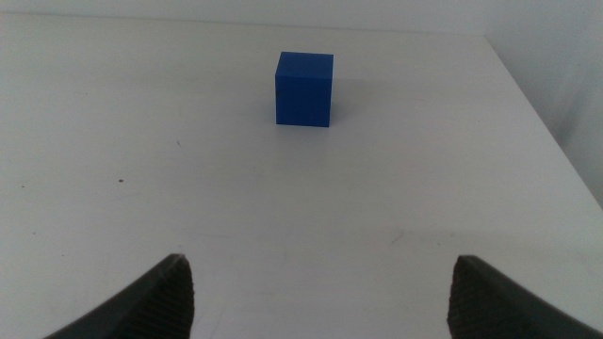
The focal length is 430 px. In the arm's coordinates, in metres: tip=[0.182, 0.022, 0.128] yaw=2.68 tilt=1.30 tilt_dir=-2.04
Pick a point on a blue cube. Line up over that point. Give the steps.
Blue cube: at (305, 88)
Spot straight below the gripper: below the image
Offset right in the image: about -0.003 m
Offset up in the image: about 0.276 m
Image right, in the arm's axes = (cos(yaw), sin(yaw)) = (cos(2.68), sin(2.68)) = (-0.895, 0.445)
Image up, in the arm's axes = (-sin(yaw), cos(yaw)) = (-0.445, -0.895)
Move = offset right * image right + offset up * image up = -0.003 * (-0.895, 0.445) + 0.276 * (-0.445, -0.895) = (-0.120, -0.248) m
Target = tip + move = (0.182, 0.022) + (-0.120, -0.248) = (0.062, -0.226) m
Distance to move = sqrt((-0.120)^2 + (-0.248)^2) = 0.276 m
Already lined up (within 0.02 m)? 0.276 >= 0.02, so no
